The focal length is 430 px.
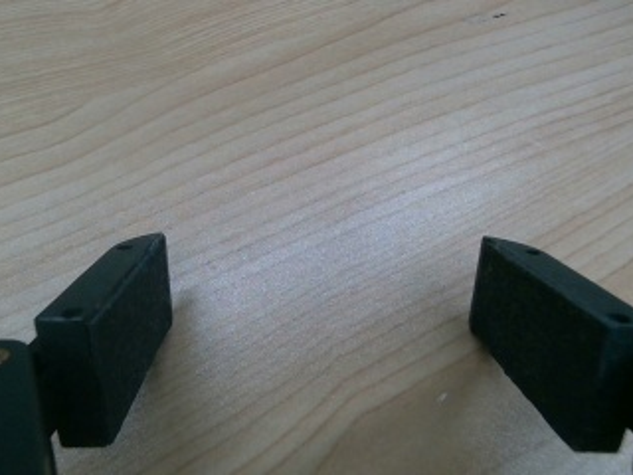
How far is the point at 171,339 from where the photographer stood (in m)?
0.102

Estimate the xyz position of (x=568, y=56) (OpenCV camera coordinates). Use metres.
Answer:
(0.089, -0.064, 0.159)

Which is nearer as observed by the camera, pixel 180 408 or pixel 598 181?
pixel 180 408

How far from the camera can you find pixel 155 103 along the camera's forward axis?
0.136 m

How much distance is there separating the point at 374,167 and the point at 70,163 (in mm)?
91

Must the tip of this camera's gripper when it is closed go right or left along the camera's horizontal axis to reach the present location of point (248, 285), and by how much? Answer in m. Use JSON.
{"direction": "left", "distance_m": 0.018}

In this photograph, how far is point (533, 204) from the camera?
0.420 ft

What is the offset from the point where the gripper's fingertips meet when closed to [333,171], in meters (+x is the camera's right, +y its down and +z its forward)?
(0.005, -0.027, 0.015)

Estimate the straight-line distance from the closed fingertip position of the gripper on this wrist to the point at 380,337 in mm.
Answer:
24

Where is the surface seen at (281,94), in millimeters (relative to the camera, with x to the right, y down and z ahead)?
(-12, -48, 142)

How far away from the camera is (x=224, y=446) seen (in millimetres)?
92

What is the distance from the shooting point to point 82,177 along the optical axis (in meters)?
0.121

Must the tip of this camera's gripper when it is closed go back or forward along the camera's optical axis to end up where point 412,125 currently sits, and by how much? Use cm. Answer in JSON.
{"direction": "forward", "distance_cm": 2.5}

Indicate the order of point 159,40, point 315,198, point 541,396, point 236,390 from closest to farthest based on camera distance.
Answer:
point 541,396 → point 236,390 → point 315,198 → point 159,40

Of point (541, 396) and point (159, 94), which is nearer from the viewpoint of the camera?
point (541, 396)

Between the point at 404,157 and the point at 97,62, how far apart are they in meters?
0.110

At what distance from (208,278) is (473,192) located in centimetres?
7.9

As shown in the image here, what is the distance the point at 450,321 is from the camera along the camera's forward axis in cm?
11.0

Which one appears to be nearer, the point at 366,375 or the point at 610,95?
the point at 366,375

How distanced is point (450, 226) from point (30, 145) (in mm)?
127

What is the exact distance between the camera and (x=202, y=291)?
10.8 cm

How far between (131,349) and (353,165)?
0.274 ft

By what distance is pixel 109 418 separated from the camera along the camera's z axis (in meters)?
0.064

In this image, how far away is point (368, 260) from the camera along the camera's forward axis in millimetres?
116

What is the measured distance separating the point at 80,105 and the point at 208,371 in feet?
0.318

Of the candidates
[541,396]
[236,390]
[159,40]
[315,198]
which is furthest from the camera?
[159,40]

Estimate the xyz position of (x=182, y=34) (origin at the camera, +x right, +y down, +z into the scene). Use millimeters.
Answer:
(-49, -74, 153)
